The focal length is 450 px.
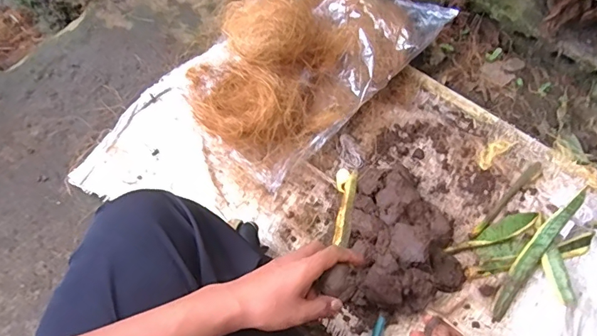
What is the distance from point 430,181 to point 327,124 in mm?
212

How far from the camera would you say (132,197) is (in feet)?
1.652

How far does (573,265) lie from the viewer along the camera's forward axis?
0.732 metres

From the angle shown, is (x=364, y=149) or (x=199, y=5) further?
(x=199, y=5)

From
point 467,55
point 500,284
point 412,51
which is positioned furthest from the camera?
point 467,55

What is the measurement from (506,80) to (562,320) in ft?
1.445

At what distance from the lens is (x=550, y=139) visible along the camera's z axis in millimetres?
815

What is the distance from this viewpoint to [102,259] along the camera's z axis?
46.0 centimetres

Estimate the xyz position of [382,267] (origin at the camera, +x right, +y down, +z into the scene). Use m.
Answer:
(0.122, 0.144, 0.644)

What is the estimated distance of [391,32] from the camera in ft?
2.558

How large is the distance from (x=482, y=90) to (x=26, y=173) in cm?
83.5

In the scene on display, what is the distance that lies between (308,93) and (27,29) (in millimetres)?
775

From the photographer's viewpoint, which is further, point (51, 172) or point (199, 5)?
point (199, 5)

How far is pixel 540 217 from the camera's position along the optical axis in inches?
29.57

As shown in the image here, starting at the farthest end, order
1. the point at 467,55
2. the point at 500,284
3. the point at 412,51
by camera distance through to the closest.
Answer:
the point at 467,55 > the point at 412,51 > the point at 500,284

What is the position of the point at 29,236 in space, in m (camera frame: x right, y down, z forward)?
(-0.431, 0.110, 0.725)

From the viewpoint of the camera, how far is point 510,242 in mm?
740

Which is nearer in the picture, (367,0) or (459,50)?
(367,0)

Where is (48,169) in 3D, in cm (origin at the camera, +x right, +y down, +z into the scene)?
(-42.5, 0.2, 77.1)

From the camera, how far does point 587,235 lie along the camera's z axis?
736mm

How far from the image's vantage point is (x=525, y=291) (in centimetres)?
71.8

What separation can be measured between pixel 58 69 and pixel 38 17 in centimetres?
33.1

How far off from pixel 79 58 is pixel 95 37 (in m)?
0.052
